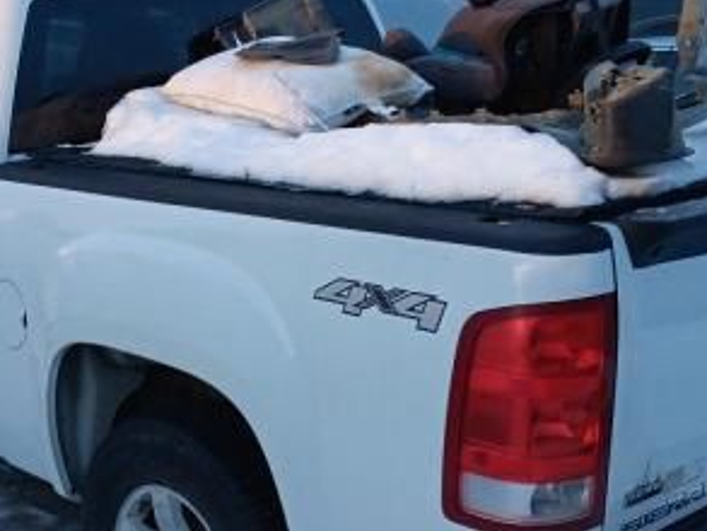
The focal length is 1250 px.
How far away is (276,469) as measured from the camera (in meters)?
2.59

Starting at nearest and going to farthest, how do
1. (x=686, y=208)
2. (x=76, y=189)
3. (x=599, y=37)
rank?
(x=686, y=208)
(x=76, y=189)
(x=599, y=37)

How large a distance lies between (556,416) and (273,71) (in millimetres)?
1439

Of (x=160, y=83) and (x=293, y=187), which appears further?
(x=160, y=83)

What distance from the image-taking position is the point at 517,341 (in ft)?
7.06

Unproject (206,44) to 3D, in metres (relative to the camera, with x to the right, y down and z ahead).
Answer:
(-0.47, -0.70, 3.97)

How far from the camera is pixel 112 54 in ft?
12.3

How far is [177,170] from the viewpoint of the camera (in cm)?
294

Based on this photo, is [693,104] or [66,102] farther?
[66,102]

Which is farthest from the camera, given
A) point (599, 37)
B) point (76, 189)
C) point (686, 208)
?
point (599, 37)

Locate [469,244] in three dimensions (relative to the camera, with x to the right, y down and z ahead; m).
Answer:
(0.20, -0.04, 2.22)

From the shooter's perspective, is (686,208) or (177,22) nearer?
(686,208)

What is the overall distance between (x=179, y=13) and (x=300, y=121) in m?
1.06

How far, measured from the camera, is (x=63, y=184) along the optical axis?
3081 millimetres

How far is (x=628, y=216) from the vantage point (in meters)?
2.25

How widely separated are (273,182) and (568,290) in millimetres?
819

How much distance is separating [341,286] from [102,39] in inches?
65.8

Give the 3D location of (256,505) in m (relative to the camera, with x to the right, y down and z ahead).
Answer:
(-0.21, 0.53, 2.74)

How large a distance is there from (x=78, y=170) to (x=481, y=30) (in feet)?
4.03

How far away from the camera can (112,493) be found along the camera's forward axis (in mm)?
3082

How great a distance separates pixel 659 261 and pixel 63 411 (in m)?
1.73

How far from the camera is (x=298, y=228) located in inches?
97.7

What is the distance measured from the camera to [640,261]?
2221mm
